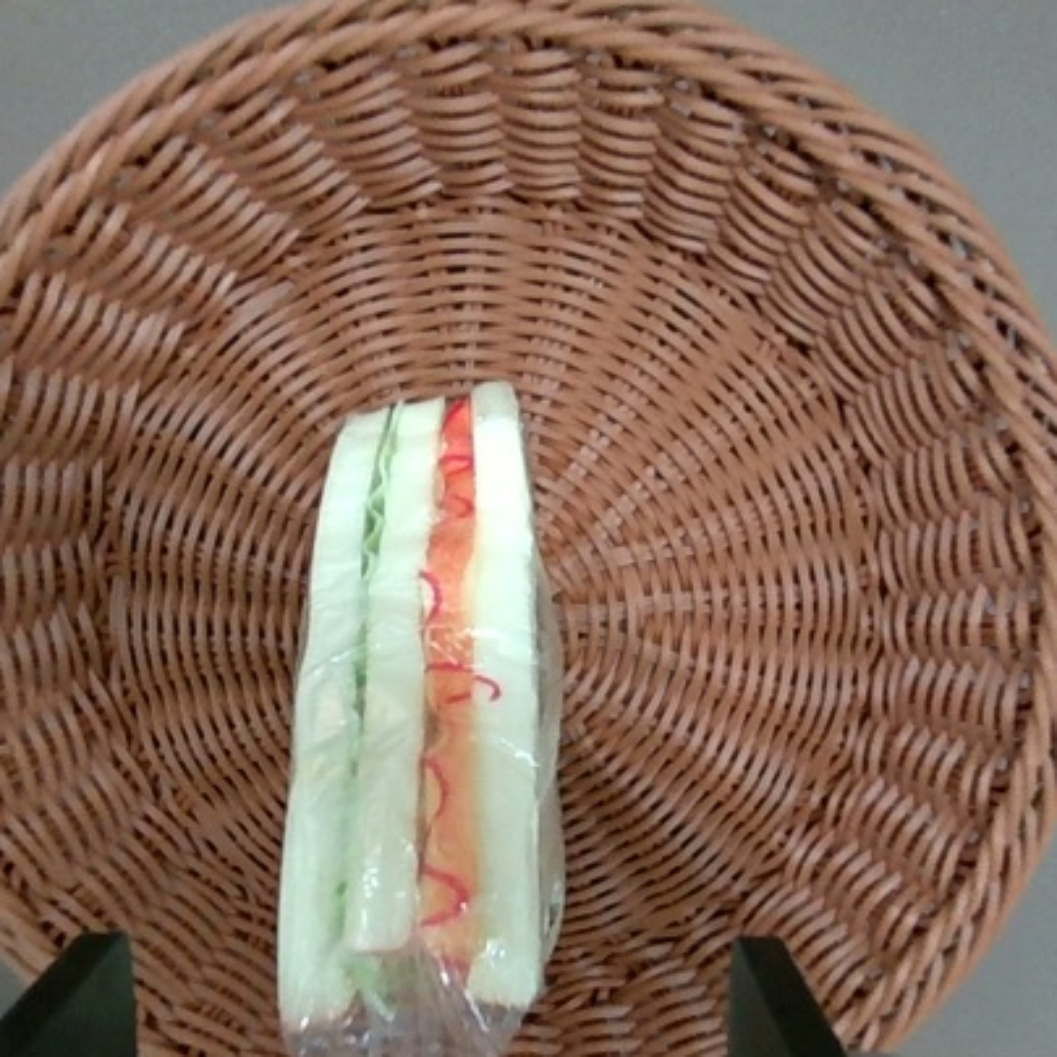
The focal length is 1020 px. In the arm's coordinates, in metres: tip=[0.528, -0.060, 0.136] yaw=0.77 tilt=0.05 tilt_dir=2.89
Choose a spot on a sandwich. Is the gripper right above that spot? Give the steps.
Sandwich: pixel (417, 744)
Where the gripper would land: (448, 904)
Gap right in the picture: about -0.007 m
Gap up in the picture: about 0.025 m
Picture right, in the arm's axes = (cos(yaw), sin(yaw)) = (cos(0.77), sin(0.77)) = (0.718, 0.696)
Picture up, in the arm's axes = (-sin(yaw), cos(yaw)) = (-0.696, 0.718)
Move = gap right * picture right + gap up * picture up = -0.007 * (0.718, 0.696) + 0.025 * (-0.696, 0.718) = (-0.022, 0.013) m
Target = tip + move = (0.528, -0.060) + (-0.022, 0.013) = (0.506, -0.047) m
Length of the move = sqrt((-0.022)^2 + 0.013^2) = 0.026 m
Lined up (within 0.02 m)? 0.026 >= 0.02, so no
